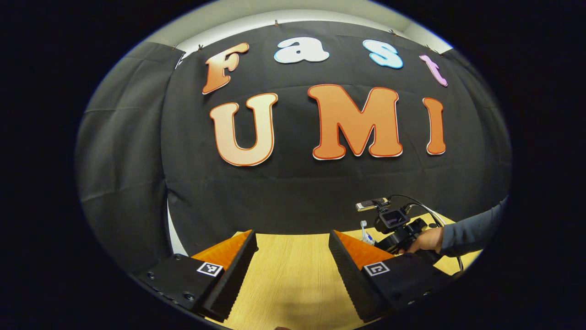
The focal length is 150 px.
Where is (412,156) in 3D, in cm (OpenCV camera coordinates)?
(55.0, -5.7, 50.3)

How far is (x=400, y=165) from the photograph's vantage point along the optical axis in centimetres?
52.3

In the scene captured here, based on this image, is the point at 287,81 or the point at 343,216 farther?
the point at 343,216

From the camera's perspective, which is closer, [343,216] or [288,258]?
[288,258]

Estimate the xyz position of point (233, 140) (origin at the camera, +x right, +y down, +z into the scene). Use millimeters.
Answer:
(-254, -135, 581)

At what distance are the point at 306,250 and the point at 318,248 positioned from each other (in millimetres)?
58

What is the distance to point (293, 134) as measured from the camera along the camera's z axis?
54.7 cm

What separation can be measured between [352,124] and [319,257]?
2.019 feet

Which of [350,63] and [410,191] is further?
[410,191]

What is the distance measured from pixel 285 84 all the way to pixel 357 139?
38.1cm

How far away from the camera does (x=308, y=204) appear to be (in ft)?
2.015

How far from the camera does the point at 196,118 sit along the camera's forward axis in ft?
1.943

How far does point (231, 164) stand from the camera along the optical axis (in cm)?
61.0

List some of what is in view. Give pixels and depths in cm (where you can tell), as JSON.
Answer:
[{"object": "wooden desktop", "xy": [284, 275], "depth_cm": 39.7}, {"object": "toothbrush", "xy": [363, 225]}, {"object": "grey sleeve", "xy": [472, 229]}]

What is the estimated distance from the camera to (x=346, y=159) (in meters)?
0.544

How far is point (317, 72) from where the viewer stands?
1.543 feet

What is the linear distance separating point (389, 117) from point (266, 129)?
510 mm

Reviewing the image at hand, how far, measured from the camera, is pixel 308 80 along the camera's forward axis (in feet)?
1.592
